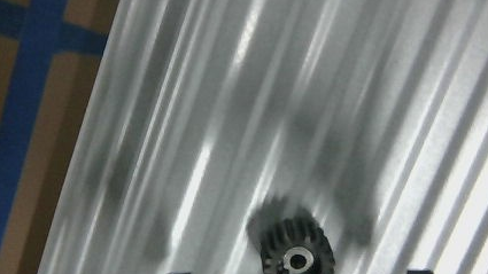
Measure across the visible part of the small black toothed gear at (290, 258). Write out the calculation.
Physical span ≈ 2.1 cm
Endpoints: (261, 266), (330, 249)
Span in the image = √((330 - 261)² + (266 - 249)²) = 71 px
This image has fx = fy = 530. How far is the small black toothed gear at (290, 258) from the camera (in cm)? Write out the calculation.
Distance = focal length · physical span / span in the image = 530 · 2.1 / 71 = 15.7 cm
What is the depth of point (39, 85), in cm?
15.6
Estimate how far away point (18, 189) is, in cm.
16.2
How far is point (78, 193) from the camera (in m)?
0.160
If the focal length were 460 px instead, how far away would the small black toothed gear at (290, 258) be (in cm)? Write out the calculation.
Distance = focal length · physical span / span in the image = 460 · 2.1 / 71 = 13.6 cm
